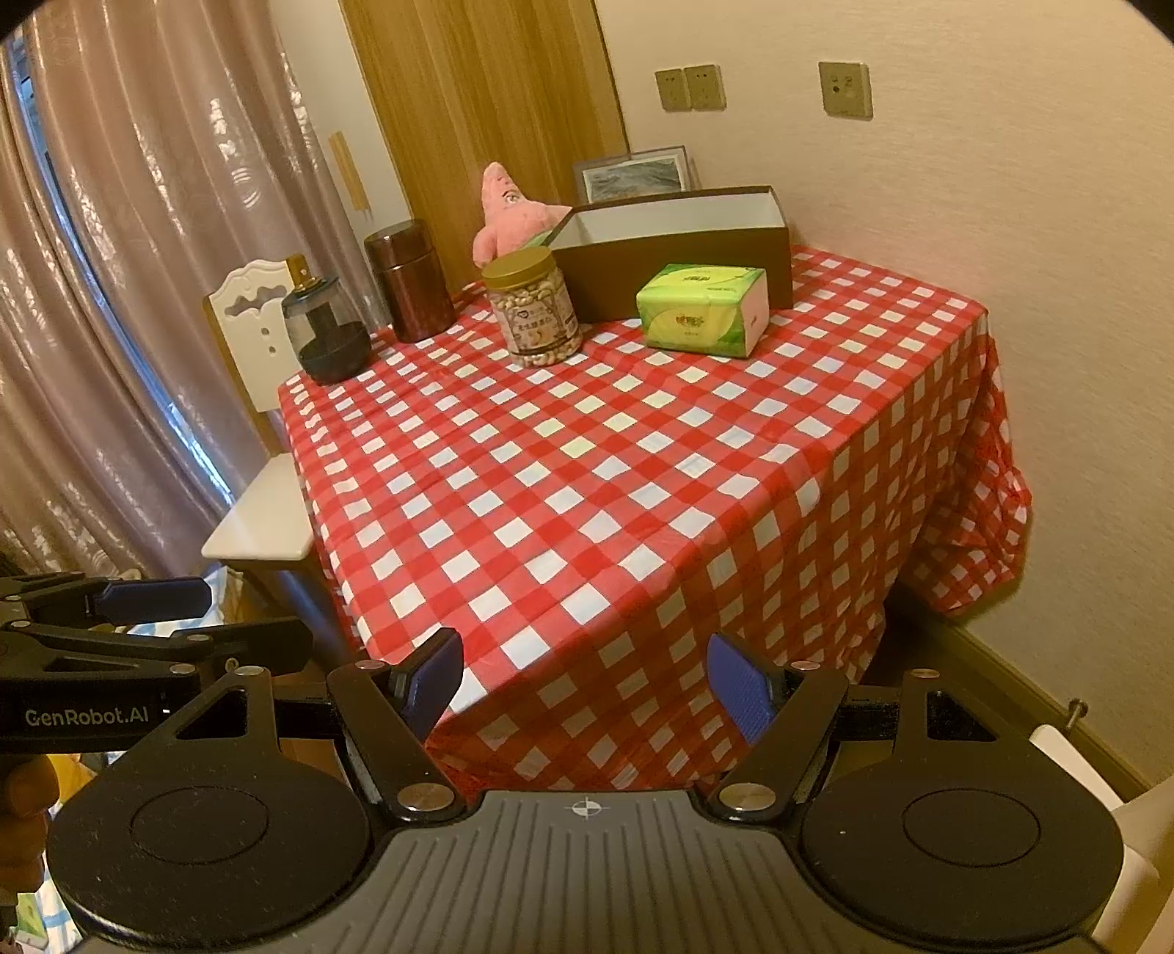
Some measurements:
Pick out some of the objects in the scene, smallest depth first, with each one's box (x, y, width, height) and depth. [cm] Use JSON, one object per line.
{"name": "red checkered tablecloth", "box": [282, 249, 748, 539], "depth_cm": 46.2}
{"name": "wall power outlet", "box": [819, 62, 54, 57], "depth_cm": 55.0}
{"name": "green tissue pack", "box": [636, 264, 134, 93], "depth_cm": 55.8}
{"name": "plastic jar with gold lid", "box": [482, 247, 100, 119], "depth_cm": 62.7}
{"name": "brown open box", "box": [545, 186, 248, 136], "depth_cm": 66.3}
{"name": "wall power outlet", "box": [684, 64, 42, 46], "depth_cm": 74.9}
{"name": "dark brown canister", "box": [365, 219, 91, 124], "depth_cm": 77.4}
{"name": "wall power outlet", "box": [655, 68, 37, 44], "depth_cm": 81.3}
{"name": "pink starfish plush toy", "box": [473, 162, 98, 107], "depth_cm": 85.5}
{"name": "framed picture", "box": [575, 146, 120, 58], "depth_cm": 89.7}
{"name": "white chair", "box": [202, 260, 111, 314], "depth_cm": 115.6}

